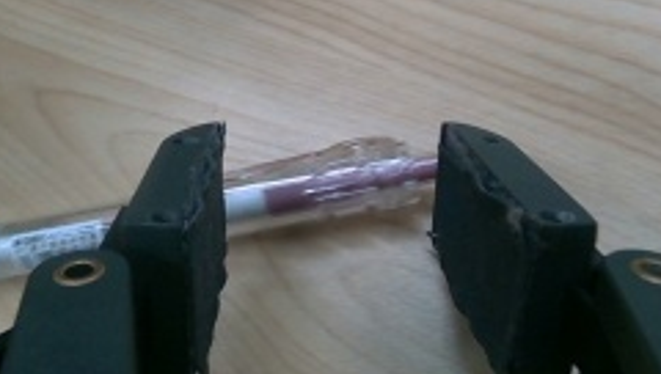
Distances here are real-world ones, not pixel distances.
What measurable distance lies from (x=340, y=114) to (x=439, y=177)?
0.042 m

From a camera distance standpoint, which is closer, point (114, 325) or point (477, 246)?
point (114, 325)

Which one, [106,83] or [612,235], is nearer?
[612,235]

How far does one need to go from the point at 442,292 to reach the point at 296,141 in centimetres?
4.4

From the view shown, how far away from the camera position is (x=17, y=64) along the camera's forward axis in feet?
0.521

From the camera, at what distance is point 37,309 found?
59mm

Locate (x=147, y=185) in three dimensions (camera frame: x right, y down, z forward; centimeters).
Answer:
(-2.3, 0.0, 7.4)

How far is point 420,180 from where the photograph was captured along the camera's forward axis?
4.40 inches

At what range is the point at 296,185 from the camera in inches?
4.38

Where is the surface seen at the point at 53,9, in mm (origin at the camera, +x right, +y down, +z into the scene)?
(-82, -52, 168)

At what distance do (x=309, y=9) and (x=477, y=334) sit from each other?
0.304 ft

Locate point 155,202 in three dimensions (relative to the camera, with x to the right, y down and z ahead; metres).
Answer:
(-0.021, 0.002, 0.070)

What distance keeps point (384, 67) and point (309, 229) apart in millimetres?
42

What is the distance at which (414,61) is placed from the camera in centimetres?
13.3

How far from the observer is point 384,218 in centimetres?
11.7

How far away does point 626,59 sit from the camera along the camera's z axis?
124 millimetres

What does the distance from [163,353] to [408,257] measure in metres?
0.053

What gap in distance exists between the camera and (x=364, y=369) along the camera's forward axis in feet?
0.343

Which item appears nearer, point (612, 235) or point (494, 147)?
point (494, 147)

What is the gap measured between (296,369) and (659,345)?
0.062m

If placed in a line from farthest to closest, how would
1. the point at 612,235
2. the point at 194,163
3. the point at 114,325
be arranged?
the point at 612,235 → the point at 194,163 → the point at 114,325

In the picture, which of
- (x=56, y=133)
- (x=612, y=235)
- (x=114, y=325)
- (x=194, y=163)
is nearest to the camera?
(x=114, y=325)

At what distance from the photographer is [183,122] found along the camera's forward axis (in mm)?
138
